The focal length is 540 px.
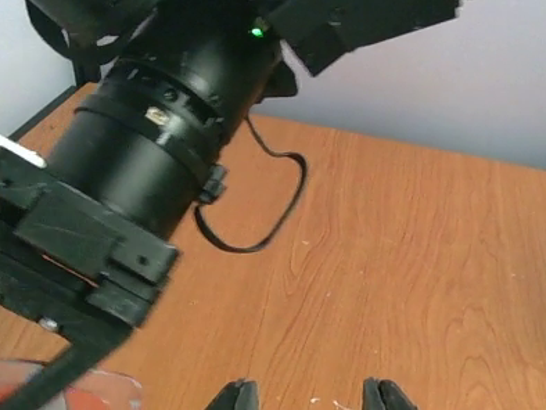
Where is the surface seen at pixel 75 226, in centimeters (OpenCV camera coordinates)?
(-5.9, 0.6, 16.5)

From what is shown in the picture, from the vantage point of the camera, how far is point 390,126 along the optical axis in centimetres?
79.5

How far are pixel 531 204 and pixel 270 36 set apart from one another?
546 millimetres

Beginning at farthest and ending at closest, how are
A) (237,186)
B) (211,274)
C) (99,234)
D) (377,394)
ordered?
(237,186) → (211,274) → (99,234) → (377,394)

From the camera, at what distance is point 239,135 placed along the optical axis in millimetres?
741

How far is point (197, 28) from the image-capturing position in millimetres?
210

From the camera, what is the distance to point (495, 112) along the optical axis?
0.742 metres

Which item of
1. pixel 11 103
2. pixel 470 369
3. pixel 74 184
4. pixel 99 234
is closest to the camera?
pixel 99 234

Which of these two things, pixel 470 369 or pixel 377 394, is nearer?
pixel 377 394

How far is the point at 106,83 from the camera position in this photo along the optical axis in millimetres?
211

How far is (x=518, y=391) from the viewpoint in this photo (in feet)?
1.471

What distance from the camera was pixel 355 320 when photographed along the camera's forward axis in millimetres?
500

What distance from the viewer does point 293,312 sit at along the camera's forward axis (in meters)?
0.504

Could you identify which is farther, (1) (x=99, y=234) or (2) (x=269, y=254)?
(2) (x=269, y=254)

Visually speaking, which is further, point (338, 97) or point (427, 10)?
point (338, 97)

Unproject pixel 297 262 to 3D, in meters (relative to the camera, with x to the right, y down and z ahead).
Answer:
(0.025, 0.059, 0.556)

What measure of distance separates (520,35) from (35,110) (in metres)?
0.664

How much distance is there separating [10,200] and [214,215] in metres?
0.447

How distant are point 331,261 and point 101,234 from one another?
413 mm

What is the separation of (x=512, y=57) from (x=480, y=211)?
0.217 meters

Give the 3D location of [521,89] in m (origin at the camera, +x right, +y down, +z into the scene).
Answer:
(0.336, -0.156, 0.716)

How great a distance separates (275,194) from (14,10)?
411 mm

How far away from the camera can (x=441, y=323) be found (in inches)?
19.77
